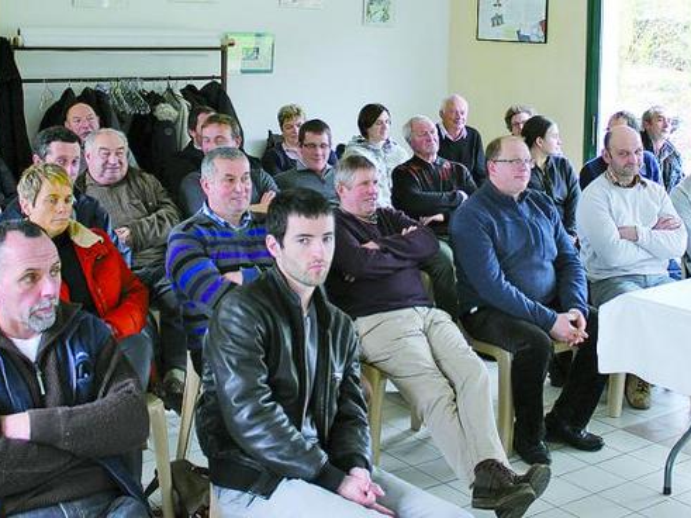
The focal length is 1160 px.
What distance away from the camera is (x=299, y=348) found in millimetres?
2838

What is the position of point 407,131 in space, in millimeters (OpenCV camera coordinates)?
(310, -637, 5823)

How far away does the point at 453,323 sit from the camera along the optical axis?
13.8 ft

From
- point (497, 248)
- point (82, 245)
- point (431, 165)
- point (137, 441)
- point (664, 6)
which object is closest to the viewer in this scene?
point (137, 441)

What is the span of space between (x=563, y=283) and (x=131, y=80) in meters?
3.29

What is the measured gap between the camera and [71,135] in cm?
436

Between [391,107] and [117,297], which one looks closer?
[117,297]

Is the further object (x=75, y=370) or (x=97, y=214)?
(x=97, y=214)

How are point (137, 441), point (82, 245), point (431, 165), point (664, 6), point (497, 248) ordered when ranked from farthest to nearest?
point (664, 6)
point (431, 165)
point (497, 248)
point (82, 245)
point (137, 441)

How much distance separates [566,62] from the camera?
295 inches

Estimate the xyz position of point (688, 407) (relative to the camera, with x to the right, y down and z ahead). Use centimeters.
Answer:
(142, 61, 480)

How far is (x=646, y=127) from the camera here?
20.7 feet

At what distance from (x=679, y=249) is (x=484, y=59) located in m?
3.48

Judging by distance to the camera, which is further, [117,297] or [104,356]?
[117,297]

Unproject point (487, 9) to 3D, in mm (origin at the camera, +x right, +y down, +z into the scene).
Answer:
(960, -1687, 7859)

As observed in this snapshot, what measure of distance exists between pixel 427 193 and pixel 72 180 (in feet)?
6.51

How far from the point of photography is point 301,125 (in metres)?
5.75

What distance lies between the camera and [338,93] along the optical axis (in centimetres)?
773

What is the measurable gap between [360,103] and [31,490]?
221 inches

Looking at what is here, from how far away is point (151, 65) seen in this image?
271 inches

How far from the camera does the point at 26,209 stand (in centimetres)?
369

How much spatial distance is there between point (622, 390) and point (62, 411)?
278cm

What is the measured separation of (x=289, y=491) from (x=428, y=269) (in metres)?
2.12
